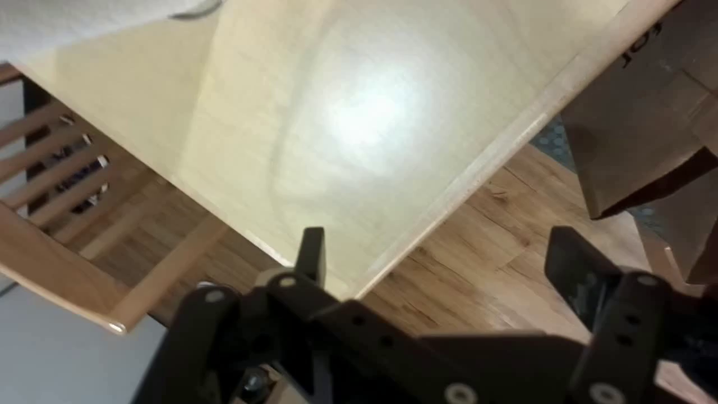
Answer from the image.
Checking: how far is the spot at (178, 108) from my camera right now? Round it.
17 inches.
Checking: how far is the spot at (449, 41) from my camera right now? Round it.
12 inches.
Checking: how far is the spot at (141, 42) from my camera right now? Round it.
16 inches.
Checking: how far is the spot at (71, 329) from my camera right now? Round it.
96 inches.
